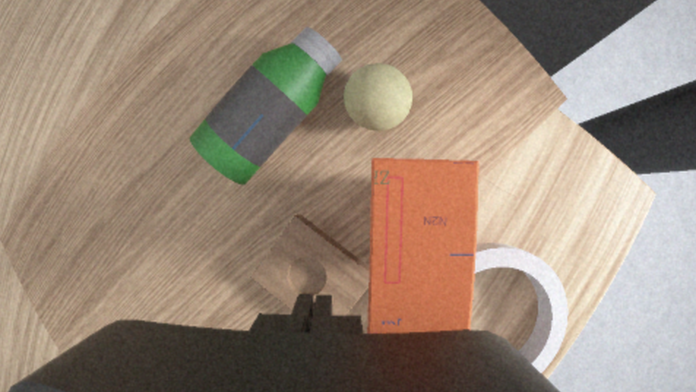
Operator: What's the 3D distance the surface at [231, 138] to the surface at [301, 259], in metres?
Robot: 0.09
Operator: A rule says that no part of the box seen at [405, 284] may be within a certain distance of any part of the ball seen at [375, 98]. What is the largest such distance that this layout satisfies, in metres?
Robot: 0.03
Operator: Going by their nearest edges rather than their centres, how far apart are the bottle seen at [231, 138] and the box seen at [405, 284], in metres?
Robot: 0.06
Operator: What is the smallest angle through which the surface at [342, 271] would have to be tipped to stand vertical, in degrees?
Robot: 90
